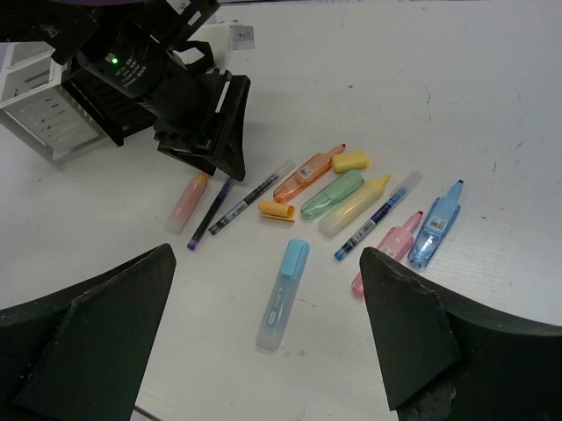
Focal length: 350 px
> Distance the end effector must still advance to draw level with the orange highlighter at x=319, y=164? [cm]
24.2 cm
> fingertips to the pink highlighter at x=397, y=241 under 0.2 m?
no
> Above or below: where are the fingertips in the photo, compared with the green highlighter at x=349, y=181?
below
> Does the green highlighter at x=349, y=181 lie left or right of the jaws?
right
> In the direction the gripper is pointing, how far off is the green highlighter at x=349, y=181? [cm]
20.8 cm
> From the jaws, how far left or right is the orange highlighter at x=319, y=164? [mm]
52 mm to the right
